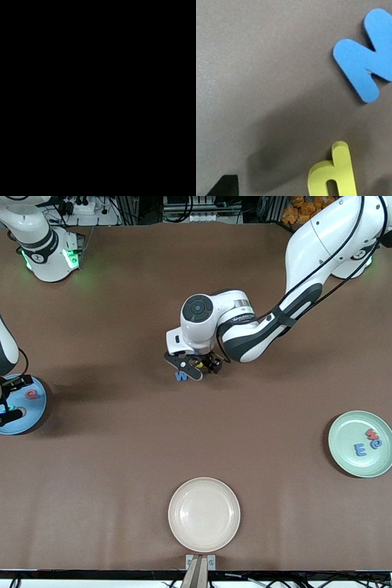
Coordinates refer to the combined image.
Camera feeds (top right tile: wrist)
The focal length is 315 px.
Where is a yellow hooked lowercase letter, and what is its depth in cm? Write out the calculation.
Location: (333, 178)
Endpoints: (307, 181), (353, 173)
Apparent span = √((353 − 307)² + (181 − 173)²) = 47 px
Actual span ≈ 2.3 cm
Distance from the camera = focal length × actual span ÷ apparent span = 315 × 2.3 ÷ 47 = 15.4 cm
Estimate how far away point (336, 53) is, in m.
0.141
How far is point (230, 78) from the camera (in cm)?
14.9
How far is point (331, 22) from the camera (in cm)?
14.5
